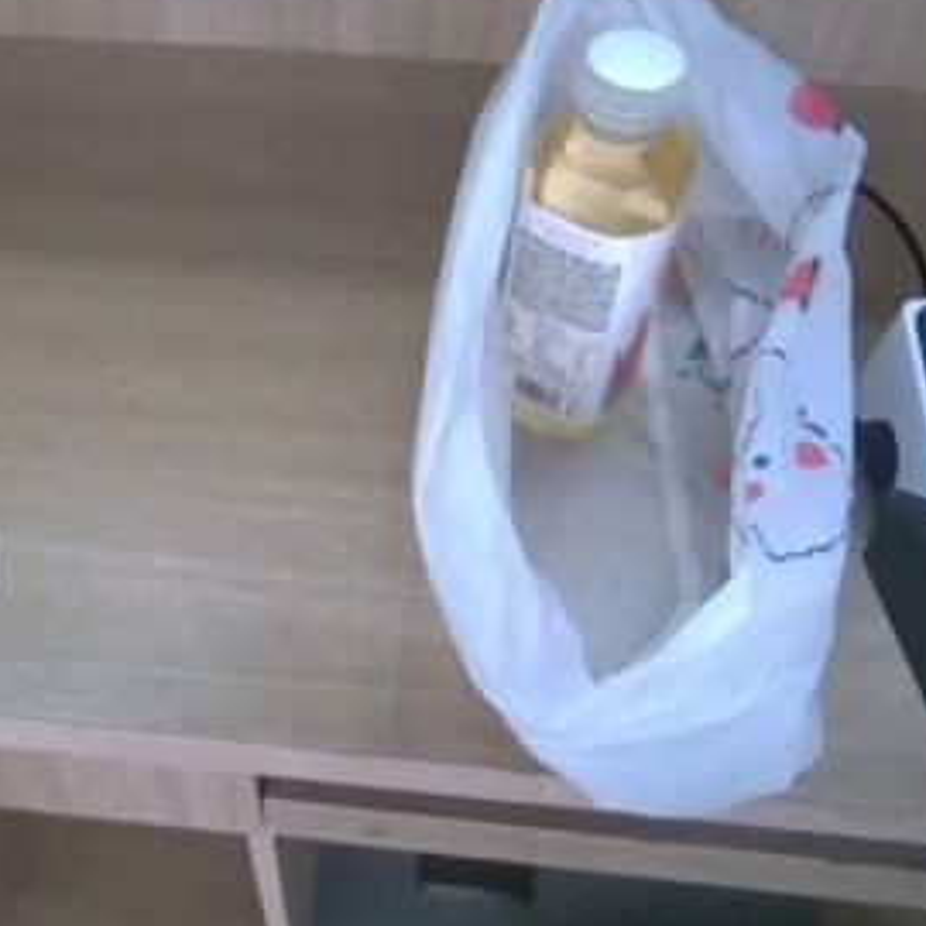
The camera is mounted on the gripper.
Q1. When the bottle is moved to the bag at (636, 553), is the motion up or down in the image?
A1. down

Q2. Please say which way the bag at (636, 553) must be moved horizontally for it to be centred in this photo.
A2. left

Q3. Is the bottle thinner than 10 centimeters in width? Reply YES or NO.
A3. YES.

